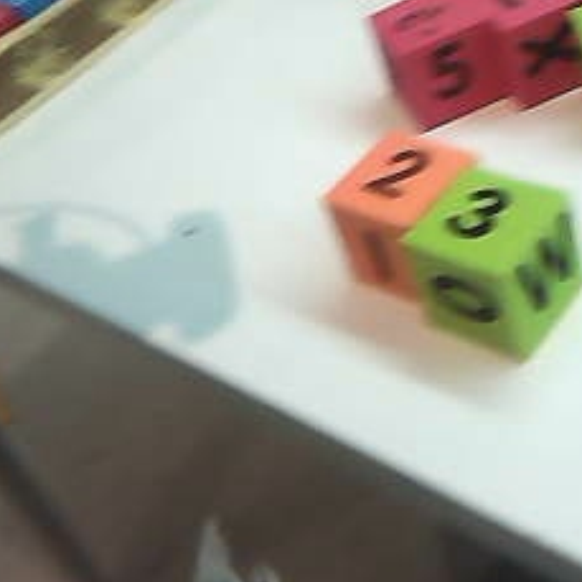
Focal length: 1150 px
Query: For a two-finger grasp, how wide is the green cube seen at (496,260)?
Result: ~7.3cm
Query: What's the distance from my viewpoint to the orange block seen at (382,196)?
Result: ~48.8cm
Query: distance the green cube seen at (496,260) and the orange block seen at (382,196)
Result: ~6.9cm
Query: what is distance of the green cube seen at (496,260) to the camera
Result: ~43.8cm
